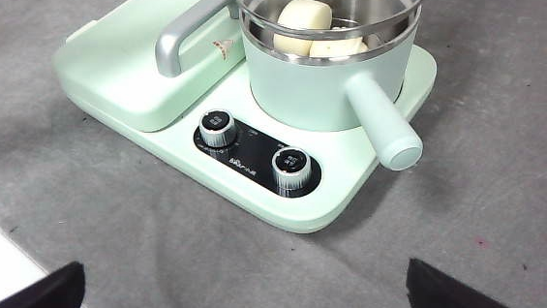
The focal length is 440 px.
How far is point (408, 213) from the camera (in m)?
0.410
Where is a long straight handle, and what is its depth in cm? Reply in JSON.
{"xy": [397, 144], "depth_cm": 30.9}
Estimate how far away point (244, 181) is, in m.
0.386
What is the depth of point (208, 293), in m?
0.384
